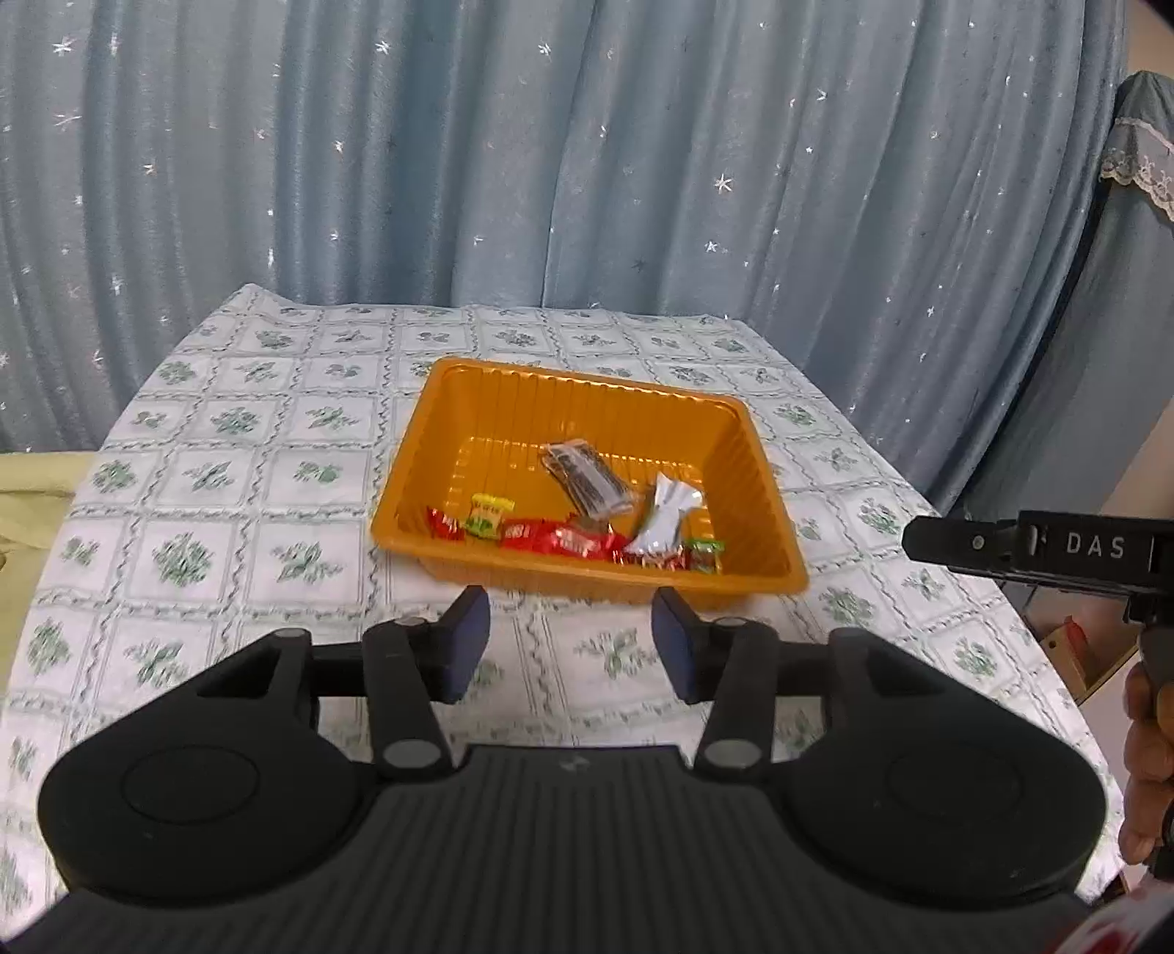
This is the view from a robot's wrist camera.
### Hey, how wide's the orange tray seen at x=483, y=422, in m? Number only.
0.273

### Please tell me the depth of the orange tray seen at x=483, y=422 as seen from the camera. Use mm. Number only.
472

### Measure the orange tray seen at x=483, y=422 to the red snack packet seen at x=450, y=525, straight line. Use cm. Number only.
13.0

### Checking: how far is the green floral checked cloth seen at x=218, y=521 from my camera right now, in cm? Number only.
35.3

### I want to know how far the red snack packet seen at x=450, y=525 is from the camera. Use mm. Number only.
368

